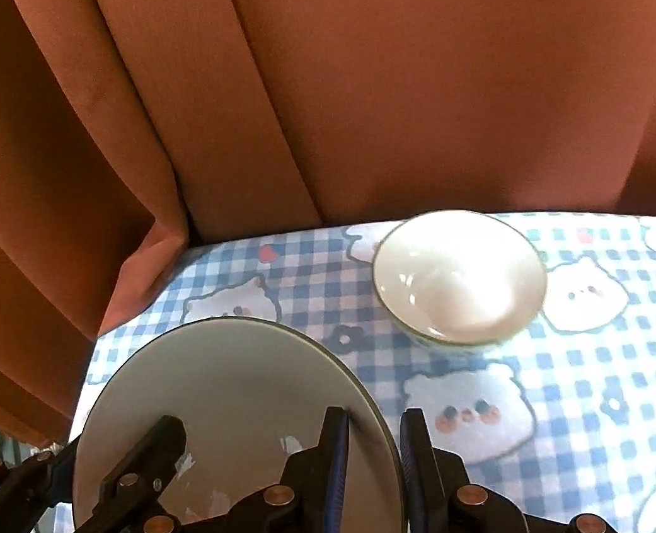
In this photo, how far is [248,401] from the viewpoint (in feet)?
0.433

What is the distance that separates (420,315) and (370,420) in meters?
0.196

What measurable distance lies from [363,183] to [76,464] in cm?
32.3

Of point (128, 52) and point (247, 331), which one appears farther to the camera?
point (128, 52)

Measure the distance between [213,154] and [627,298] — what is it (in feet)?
1.302

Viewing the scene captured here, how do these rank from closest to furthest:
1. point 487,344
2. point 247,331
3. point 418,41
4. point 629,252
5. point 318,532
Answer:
point 318,532, point 247,331, point 487,344, point 418,41, point 629,252

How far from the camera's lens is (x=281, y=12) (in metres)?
0.231

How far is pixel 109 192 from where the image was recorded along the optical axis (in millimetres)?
411

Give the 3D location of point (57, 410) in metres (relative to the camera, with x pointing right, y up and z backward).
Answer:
(-0.544, -0.252, -0.589)

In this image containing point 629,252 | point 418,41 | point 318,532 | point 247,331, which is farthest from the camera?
point 629,252

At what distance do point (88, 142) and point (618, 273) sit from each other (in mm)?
570

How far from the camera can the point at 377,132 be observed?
0.317 metres

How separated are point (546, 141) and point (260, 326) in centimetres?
31.6

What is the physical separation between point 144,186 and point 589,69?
15.02 inches

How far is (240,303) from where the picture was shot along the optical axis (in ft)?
1.183

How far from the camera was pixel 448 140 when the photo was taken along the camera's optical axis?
0.319m

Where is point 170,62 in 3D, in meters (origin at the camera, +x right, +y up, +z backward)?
(-0.116, 0.151, -0.239)

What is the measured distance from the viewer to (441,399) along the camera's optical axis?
10.43 inches

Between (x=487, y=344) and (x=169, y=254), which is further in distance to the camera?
(x=169, y=254)

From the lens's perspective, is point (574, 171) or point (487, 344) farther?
point (574, 171)

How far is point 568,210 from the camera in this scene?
367 mm

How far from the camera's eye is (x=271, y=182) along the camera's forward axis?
1.160ft

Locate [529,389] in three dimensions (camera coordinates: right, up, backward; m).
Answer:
(0.152, -0.090, -0.254)
